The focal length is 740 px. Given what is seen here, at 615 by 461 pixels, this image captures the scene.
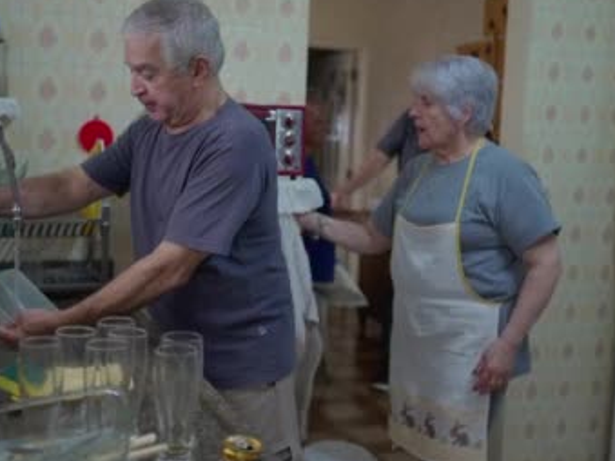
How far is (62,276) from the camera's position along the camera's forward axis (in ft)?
6.83

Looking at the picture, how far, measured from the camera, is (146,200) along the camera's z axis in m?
1.58

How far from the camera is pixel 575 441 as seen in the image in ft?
9.84

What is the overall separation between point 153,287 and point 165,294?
0.15 metres

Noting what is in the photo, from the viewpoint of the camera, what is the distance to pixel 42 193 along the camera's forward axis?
5.75 ft

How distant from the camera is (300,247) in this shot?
2.48 meters

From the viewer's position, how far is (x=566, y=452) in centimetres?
299

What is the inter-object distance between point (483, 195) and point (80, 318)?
1.01m

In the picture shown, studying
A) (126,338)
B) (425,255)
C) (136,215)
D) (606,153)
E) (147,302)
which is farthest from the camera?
(606,153)

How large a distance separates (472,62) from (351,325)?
3.56 meters

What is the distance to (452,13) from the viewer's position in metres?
4.68

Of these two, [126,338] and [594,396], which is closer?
[126,338]

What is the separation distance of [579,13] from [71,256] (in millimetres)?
1999

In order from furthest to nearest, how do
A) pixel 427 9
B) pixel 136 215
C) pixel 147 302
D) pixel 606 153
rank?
pixel 427 9
pixel 606 153
pixel 136 215
pixel 147 302

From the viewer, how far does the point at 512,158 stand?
1.84m

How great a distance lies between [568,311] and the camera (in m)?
2.92

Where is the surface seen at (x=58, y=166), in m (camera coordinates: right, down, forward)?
(-0.76, -0.20, 2.21)

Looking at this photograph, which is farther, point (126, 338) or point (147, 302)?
point (147, 302)

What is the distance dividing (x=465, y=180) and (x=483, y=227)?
123 mm

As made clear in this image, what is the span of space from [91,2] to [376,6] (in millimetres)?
3786

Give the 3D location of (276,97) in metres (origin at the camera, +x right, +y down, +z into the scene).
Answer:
(-0.10, -0.44, 2.45)

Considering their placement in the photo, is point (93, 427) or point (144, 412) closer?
point (93, 427)

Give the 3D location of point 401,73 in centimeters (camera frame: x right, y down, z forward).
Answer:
(66, -111, 531)
